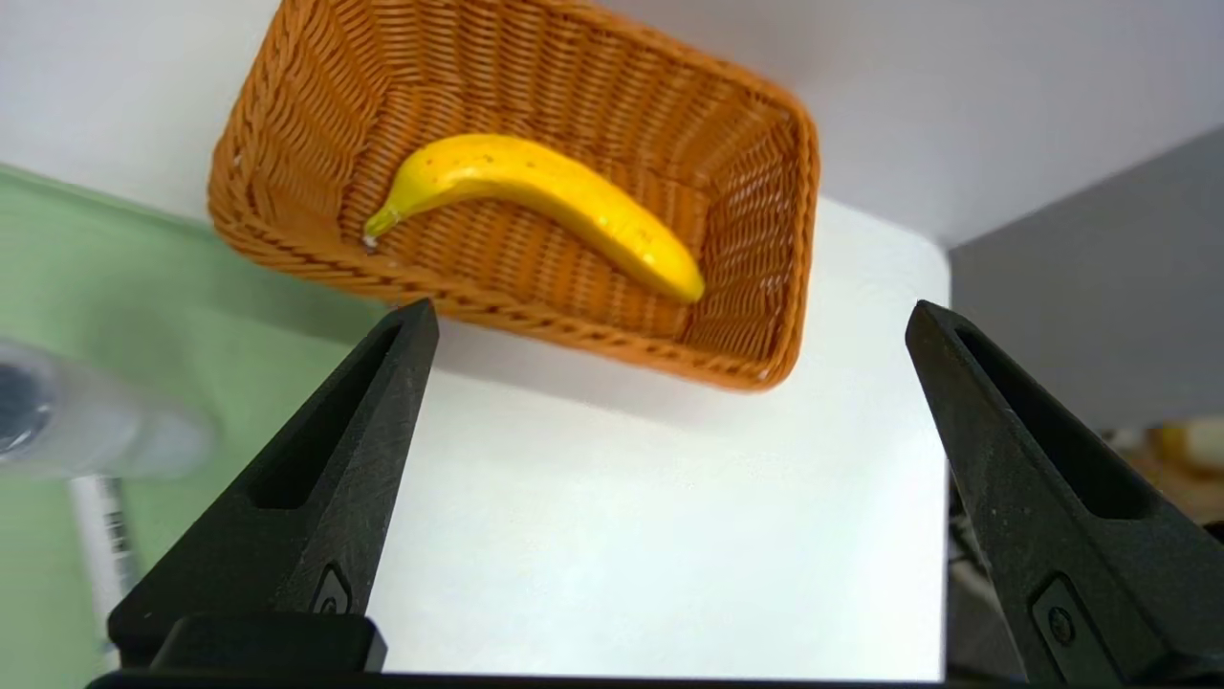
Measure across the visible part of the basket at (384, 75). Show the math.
Real size ~ 29.8 cm
Edge pixels: (242, 90), (811, 235)
Apparent size = sqrt((811 - 242)**2 + (235 - 90)**2) = 587 px
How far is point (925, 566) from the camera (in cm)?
43.0
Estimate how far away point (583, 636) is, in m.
0.349
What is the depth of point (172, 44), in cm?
35.9
